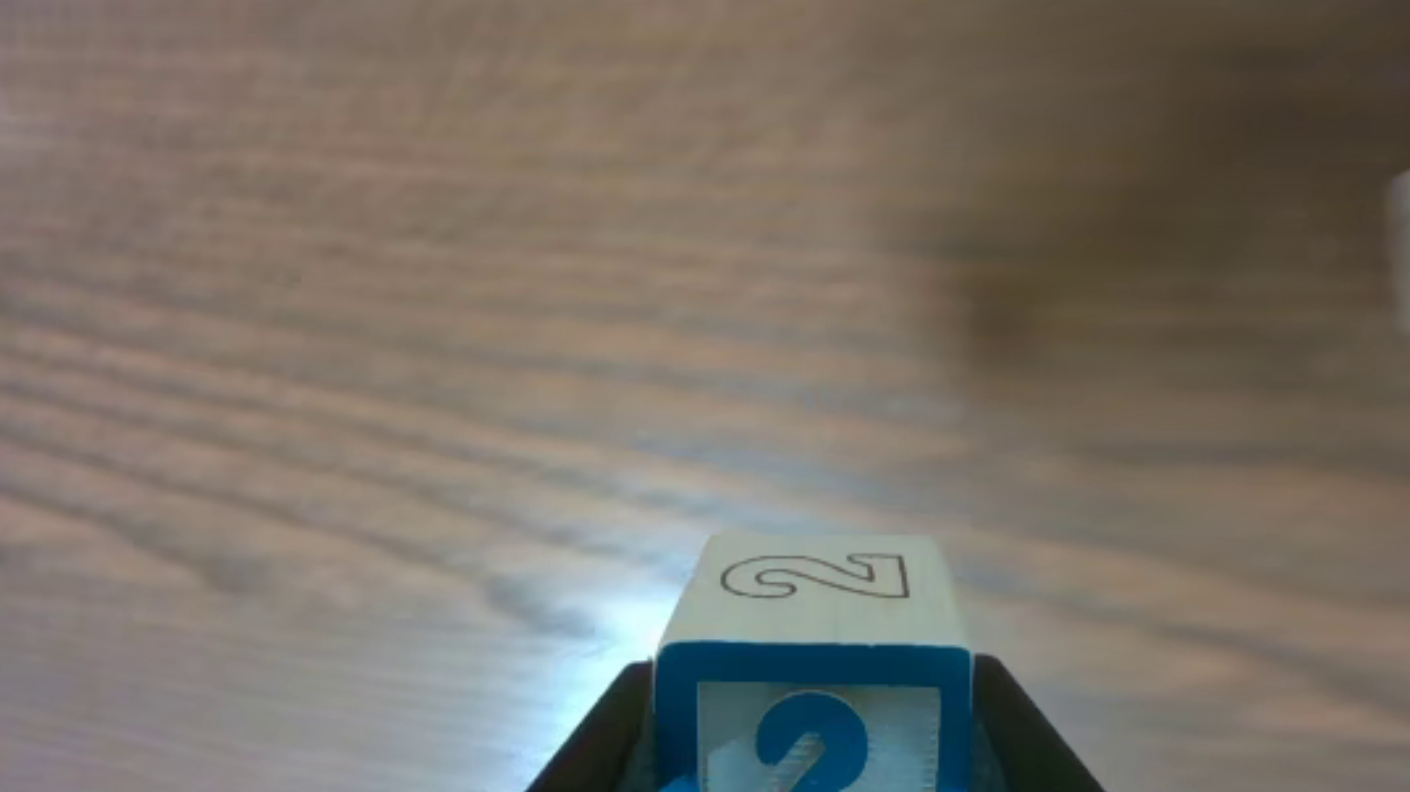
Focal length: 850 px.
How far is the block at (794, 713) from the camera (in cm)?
7.6
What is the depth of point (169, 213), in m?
0.21
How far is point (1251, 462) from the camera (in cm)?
16.4
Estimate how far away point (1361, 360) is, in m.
0.16
